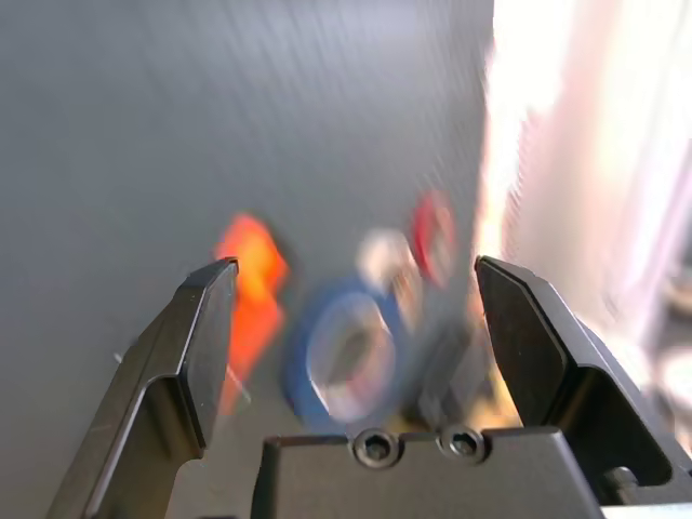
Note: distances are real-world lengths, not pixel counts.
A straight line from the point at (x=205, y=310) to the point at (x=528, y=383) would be 7.5 centimeters long.
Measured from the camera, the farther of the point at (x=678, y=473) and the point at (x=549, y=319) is the point at (x=549, y=319).
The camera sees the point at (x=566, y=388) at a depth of 8.3 centimeters.
